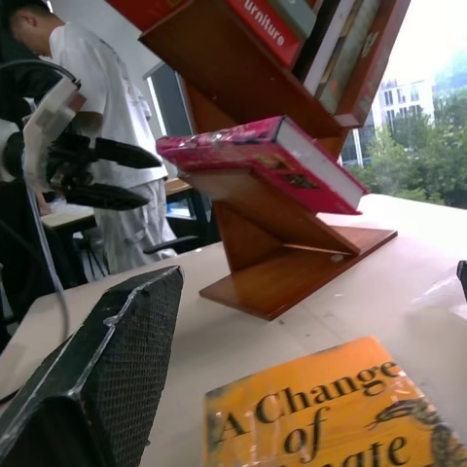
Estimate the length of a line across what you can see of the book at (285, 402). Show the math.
True size ≈ 15.5 cm
Endpoints: (204, 402), (429, 402)
Apparent size = 429 - 204 = 225 px
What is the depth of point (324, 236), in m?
0.495
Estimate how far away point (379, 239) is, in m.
0.536
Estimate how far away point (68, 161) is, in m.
0.385
